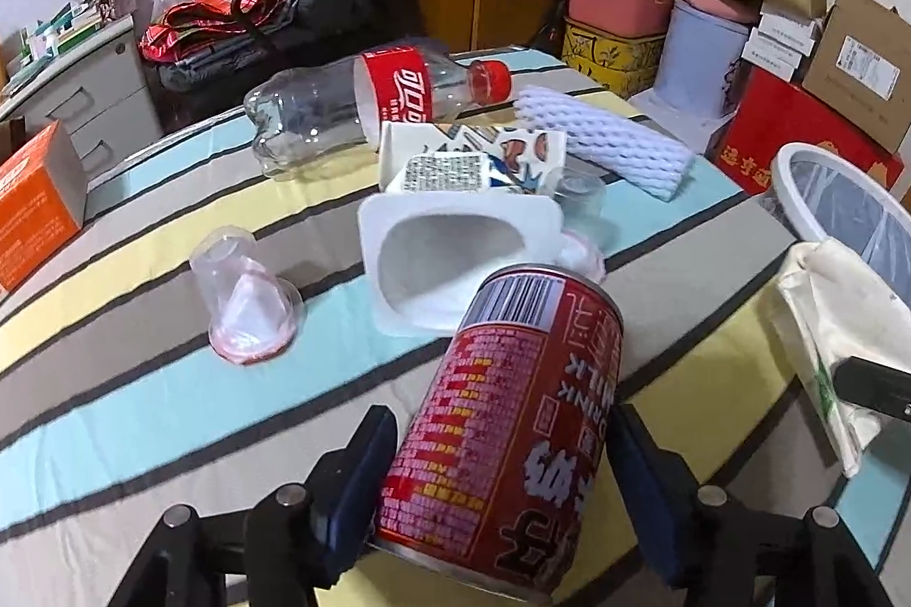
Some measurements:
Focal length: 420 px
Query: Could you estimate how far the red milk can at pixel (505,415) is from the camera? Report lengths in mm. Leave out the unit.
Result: 89
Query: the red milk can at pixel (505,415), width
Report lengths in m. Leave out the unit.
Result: 0.046
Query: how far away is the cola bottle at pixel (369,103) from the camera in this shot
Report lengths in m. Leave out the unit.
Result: 0.189
